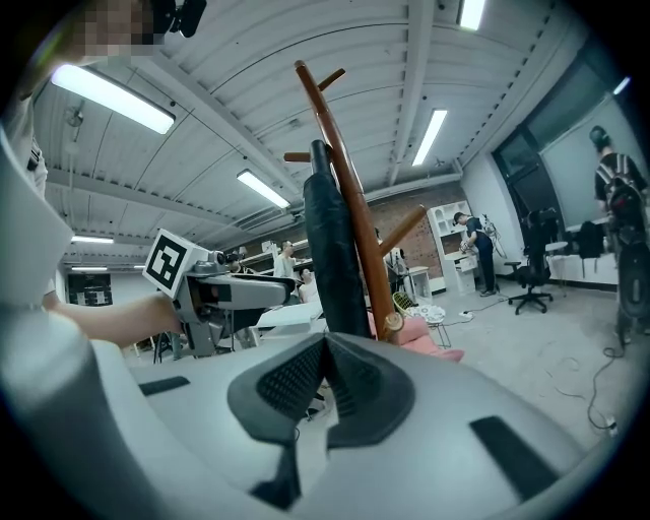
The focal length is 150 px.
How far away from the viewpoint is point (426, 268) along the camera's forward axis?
7.819 feet

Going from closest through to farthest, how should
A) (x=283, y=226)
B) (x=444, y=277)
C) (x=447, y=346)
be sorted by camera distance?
(x=447, y=346)
(x=444, y=277)
(x=283, y=226)

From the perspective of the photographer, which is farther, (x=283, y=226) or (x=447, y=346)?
(x=283, y=226)

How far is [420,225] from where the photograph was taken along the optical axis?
285.3cm

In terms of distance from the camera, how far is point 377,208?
122.07 inches

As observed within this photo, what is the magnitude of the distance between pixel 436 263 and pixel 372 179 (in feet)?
7.146

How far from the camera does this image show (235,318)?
0.169m

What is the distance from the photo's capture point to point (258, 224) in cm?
308.7

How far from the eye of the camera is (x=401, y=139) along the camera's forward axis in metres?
1.632

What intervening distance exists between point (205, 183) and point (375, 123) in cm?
244.7

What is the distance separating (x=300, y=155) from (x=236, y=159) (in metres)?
2.064

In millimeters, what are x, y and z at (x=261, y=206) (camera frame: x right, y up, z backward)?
(-1315, 1070, -2889)

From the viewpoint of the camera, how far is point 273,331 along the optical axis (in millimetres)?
1478

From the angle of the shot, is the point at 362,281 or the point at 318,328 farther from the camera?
the point at 318,328

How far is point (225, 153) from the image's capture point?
56.18 inches

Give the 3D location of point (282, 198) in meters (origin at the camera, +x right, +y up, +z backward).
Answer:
(-0.674, 0.946, -2.243)

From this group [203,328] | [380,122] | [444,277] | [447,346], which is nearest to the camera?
[203,328]

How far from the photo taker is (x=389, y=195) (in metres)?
2.978

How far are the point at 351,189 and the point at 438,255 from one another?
134.60 inches

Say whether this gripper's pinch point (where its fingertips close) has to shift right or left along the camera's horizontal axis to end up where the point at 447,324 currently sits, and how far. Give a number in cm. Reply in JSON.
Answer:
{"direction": "right", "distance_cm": 154.7}

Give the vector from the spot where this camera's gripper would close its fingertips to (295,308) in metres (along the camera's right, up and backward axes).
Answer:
(-0.339, -0.496, -1.536)

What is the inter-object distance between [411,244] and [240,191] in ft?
11.059

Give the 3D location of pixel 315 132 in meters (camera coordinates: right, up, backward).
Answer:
(-0.128, 1.510, -1.514)

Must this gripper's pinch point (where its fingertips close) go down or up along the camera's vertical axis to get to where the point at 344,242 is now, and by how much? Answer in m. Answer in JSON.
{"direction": "up", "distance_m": 0.073}

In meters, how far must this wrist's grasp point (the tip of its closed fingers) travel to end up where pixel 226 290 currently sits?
0.109

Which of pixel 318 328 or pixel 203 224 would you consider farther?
pixel 203 224

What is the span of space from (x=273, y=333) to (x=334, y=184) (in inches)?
63.07
